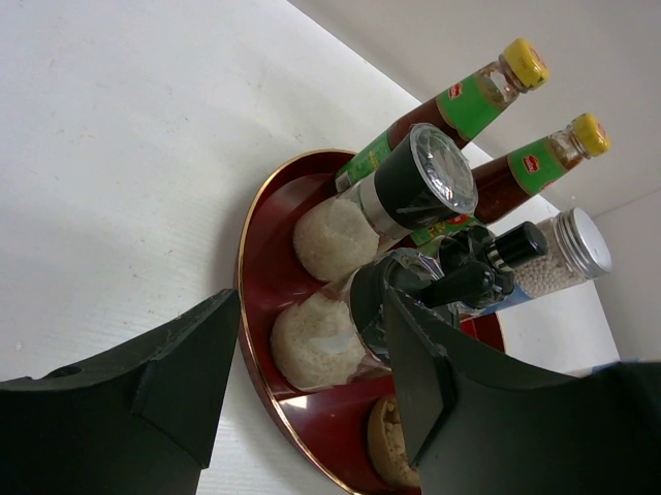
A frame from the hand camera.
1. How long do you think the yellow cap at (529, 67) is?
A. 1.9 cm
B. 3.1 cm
B. 3.1 cm
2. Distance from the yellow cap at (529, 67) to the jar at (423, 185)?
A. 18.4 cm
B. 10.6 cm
B. 10.6 cm
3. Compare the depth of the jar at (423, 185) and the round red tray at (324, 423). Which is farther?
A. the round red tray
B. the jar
A. the round red tray
